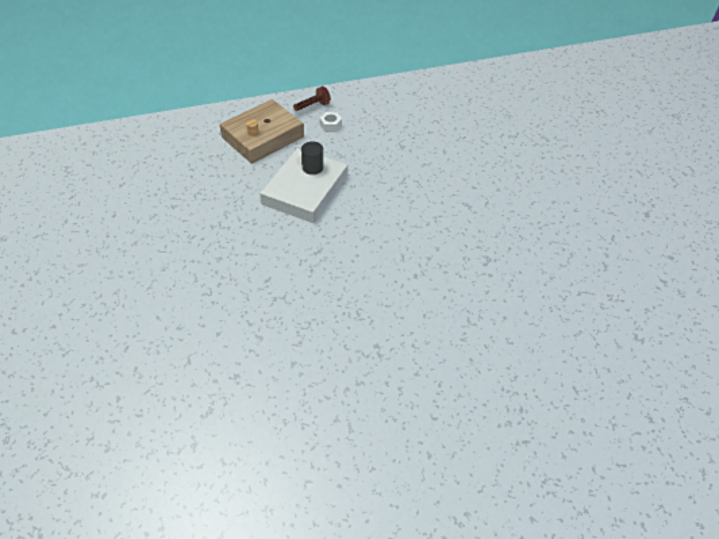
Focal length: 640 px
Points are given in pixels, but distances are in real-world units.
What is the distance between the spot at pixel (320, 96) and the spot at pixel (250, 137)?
approx. 9.8 cm
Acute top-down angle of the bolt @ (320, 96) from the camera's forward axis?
approx. 50°
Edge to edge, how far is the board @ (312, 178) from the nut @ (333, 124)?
approx. 4.8 cm
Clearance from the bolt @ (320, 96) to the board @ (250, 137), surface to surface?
approx. 1.4 cm
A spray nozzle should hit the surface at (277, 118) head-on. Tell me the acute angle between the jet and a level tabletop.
approx. 89°
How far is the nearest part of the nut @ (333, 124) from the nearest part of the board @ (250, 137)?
approx. 2.1 cm
